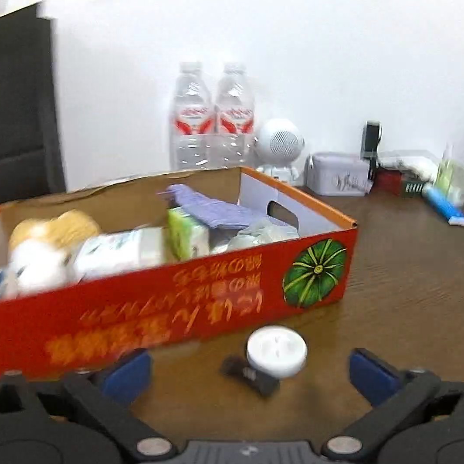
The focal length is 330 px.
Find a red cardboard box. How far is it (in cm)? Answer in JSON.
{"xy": [81, 325], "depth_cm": 18.0}
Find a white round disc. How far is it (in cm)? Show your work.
Position in the image: (277, 350)
Endpoints: (249, 337), (304, 363)
Apparent span = √((304 − 249)² + (363 − 337)²) = 61 px
Physical span ≈ 4.2 cm
Distance from the camera = focal length × physical span / apparent span = 330 × 4.2 / 61 = 22.7 cm
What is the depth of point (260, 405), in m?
0.185
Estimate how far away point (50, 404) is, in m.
0.079
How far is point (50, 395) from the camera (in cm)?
7.8
